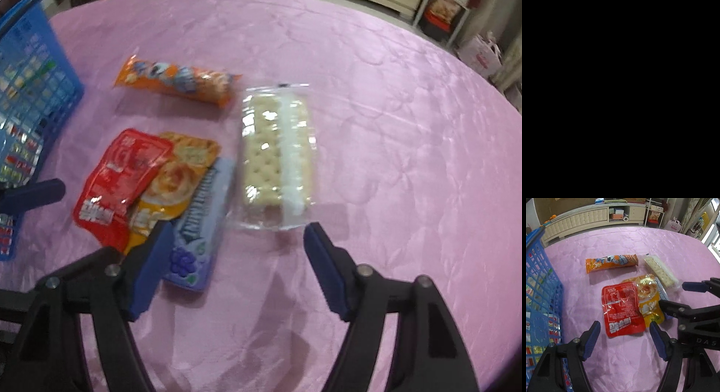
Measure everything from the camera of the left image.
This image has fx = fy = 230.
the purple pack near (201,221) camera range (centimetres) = 12.7
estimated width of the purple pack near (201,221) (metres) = 0.025
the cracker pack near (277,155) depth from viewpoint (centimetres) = 14.4
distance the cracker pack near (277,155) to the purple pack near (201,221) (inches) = 2.5
